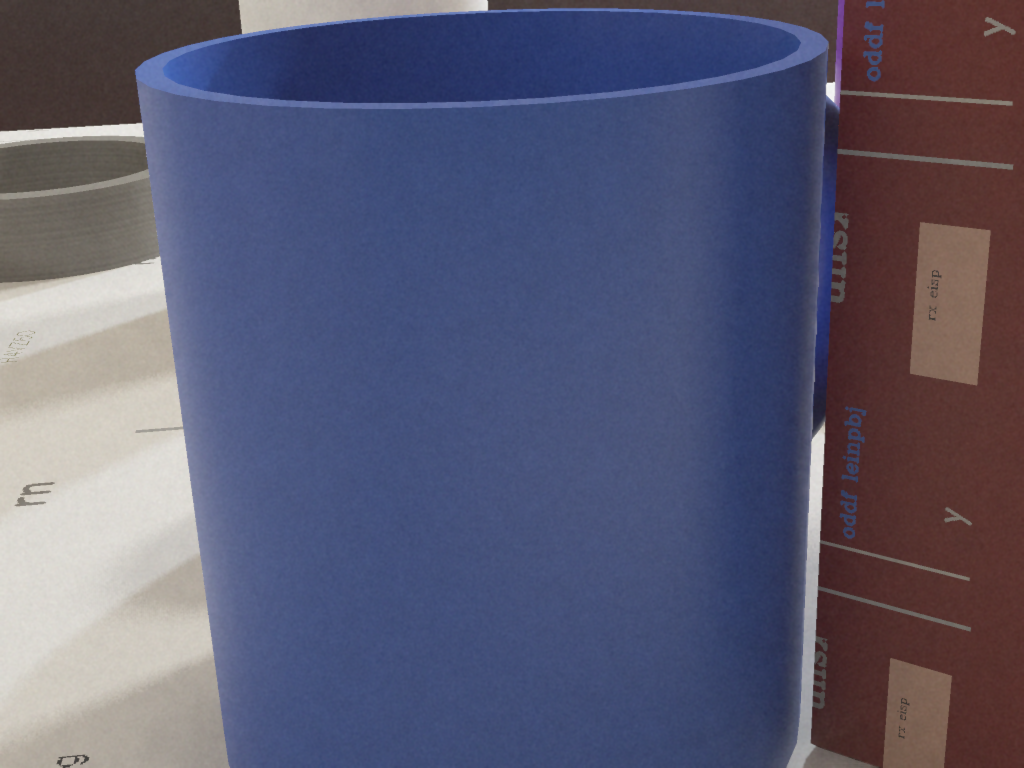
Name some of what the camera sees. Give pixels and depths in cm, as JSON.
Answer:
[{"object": "mug", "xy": [501, 380], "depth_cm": 13.6}]

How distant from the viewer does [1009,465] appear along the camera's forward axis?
153mm

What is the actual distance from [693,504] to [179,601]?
4.22 inches

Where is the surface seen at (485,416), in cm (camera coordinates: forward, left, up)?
(13.7, 0.3, -0.3)

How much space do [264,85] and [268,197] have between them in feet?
0.183

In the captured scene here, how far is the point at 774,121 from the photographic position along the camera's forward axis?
14.0 cm

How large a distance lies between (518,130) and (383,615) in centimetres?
5.4

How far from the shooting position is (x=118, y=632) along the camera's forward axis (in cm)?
21.5

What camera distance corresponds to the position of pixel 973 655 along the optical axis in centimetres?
16.3

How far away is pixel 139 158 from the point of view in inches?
18.21

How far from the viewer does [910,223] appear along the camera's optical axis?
0.151 metres

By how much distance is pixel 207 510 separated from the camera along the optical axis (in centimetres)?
16.2

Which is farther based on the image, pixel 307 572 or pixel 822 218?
pixel 822 218

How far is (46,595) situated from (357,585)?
0.329 feet

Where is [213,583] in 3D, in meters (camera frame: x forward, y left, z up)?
(0.167, 0.036, -0.024)

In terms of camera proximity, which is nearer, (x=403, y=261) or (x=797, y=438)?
(x=403, y=261)

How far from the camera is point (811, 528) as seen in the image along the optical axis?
23.8 cm
